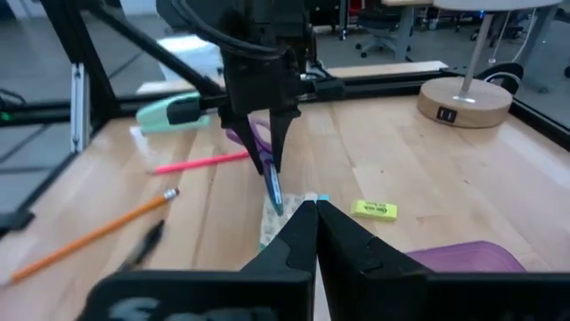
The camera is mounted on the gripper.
the spot at x=443, y=118 distance from viewpoint: 0.463 m
camera distance difference the spot at x=444, y=136 vs the spot at x=482, y=192: 0.099 m
measured depth of the spot at x=473, y=142: 0.422 m
extra depth of the spot at x=116, y=155 over the spot at x=288, y=254: 0.383 m
the spot at x=62, y=96 depth: 2.640 m
distance between the spot at x=443, y=118 and the spot at x=116, y=155: 0.523 m
